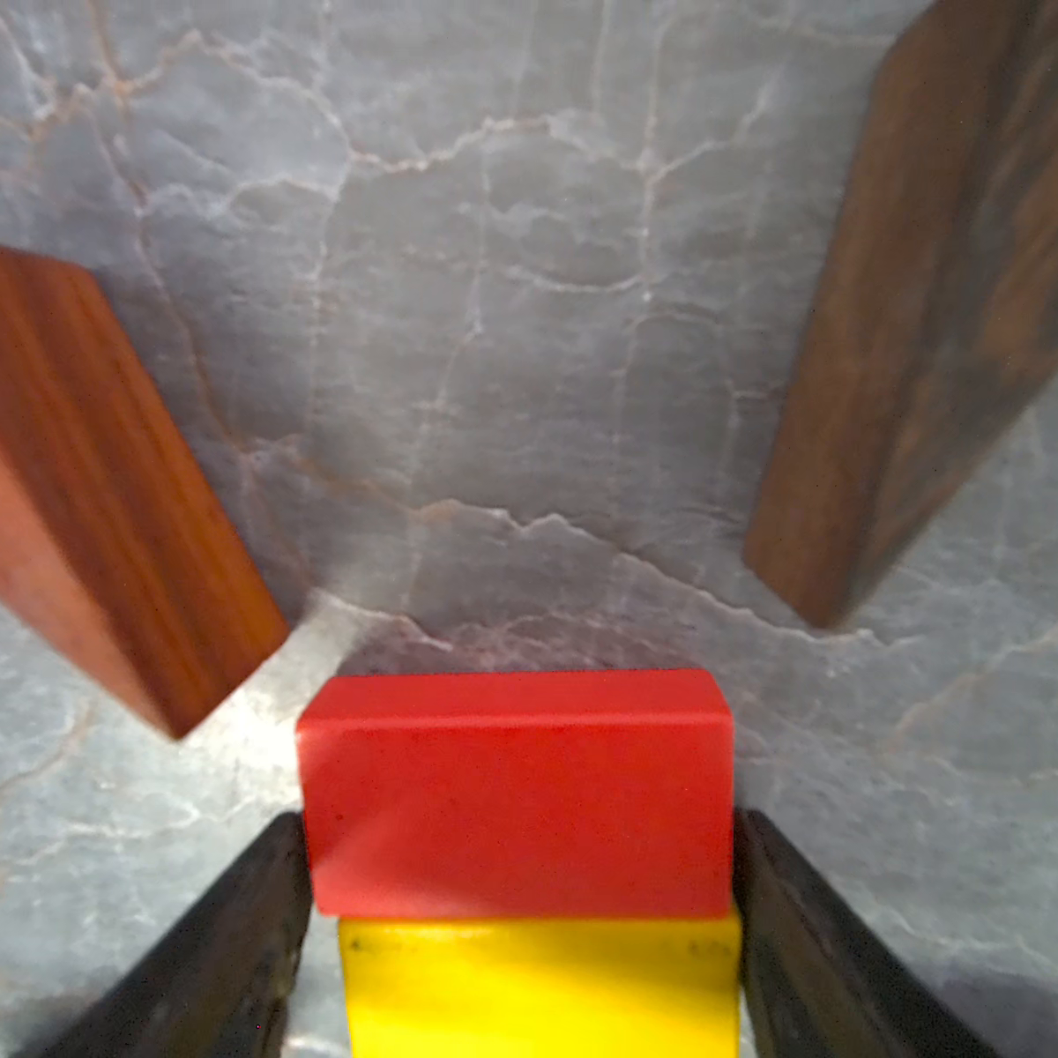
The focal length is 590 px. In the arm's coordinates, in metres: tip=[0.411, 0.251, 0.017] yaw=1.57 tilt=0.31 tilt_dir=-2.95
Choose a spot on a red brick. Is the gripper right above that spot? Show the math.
Red brick: pixel (514, 787)
Spot straight below the gripper: (511, 857)
Gap right in the image ≈ 0.001 m
Gap up in the image ≈ 0.019 m
Image right, in the arm's axes = (cos(yaw), sin(yaw)) = (cos(1.57), sin(1.57)) = (0.001, 1.000)
Image up, in the arm's axes = (-sin(yaw), cos(yaw)) = (-1.000, 0.001)
Move = gap right · image right + gap up · image up = 0.001 · (0.001, 1.000) + 0.019 · (-1.000, 0.001) = (-0.019, 0.001) m
New position = tip + move = (0.411, 0.251) + (-0.019, 0.001) = (0.392, 0.252) m
Length of the move = √((-0.019)² + 0.001²) = 0.019 m
Lined up (within 0.02 m)? 0.019 < 0.02, so yes
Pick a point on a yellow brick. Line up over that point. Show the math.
Yellow brick: pixel (541, 989)
Spot straight below the gripper: (511, 857)
Gap right in the image ≈ 0.005 m
Gap up in the image ≈ -0.010 m
Image right, in the arm's axes = (cos(yaw), sin(yaw)) = (cos(1.57), sin(1.57)) = (0.001, 1.000)
Image up, in the arm's axes = (-sin(yaw), cos(yaw)) = (-1.000, 0.001)
Move = gap right · image right + gap up · image up = 0.005 · (0.001, 1.000) + (-0.010) · (-1.000, 0.001) = (0.010, 0.005) m
New position = tip + move = (0.411, 0.251) + (0.010, 0.005) = (0.421, 0.256) m
Length of the move = √(0.010² + 0.005²) = 0.011 m
Lined up already (within 0.02 m)? 0.011 < 0.02, so yes
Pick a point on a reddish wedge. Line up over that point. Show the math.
Reddish wedge: pixel (1, 458)
Spot straight below the gripper: (511, 857)
Gap right in the image ≈ -0.053 m
Gap up in the image ≈ 0.061 m
Image right, in the arm's axes = (cos(yaw), sin(yaw)) = (cos(1.57), sin(1.57)) = (0.001, 1.000)
Image up, in the arm's axes = (-sin(yaw), cos(yaw)) = (-1.000, 0.001)
Move = gap right · image right + gap up · image up = -0.053 · (0.001, 1.000) + 0.061 · (-1.000, 0.001) = (-0.061, -0.053) m
New position = tip + move = (0.411, 0.251) + (-0.061, -0.053) = (0.350, 0.198) m
Length of the move = √((-0.061)² + (-0.053)²) = 0.081 m
Lined up already (within 0.02 m)? 0.081 ≥ 0.02, so no
